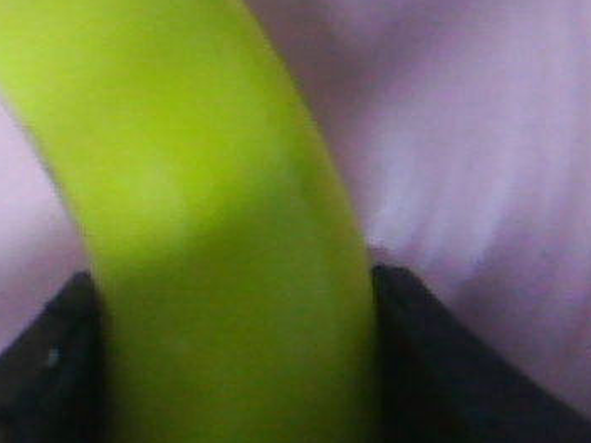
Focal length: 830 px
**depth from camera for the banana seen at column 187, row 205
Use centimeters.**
9.7 cm

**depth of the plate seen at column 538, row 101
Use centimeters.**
13.3 cm

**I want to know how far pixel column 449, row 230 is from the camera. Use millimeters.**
134 mm

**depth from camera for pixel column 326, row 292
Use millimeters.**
104 mm

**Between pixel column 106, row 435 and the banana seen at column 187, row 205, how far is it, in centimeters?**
2.9 cm

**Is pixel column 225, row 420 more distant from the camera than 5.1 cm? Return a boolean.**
true

